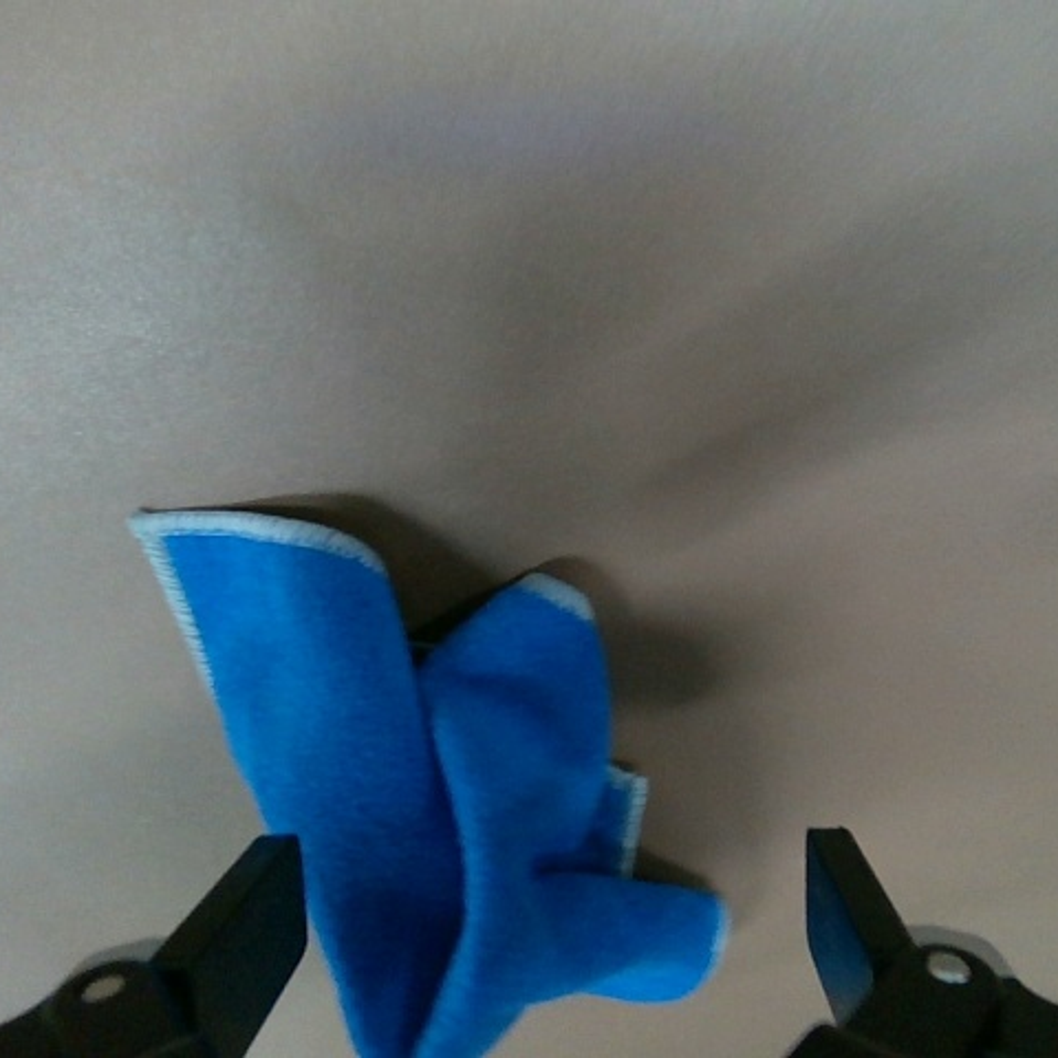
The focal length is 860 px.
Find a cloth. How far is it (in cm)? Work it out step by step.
Position in the image: (457, 803)
Endpoints: (264, 818), (604, 672)
Apparent size = sqrt((604 - 264)^2 + (818 - 672)^2) = 370 px
Physical size ≈ 9.7 cm
Distance = focal length * physical size / apparent size = 860 * 9.7 / 370 = 22.5 cm
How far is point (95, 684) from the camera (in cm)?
26.0
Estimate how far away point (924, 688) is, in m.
0.237
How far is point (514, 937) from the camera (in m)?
0.208
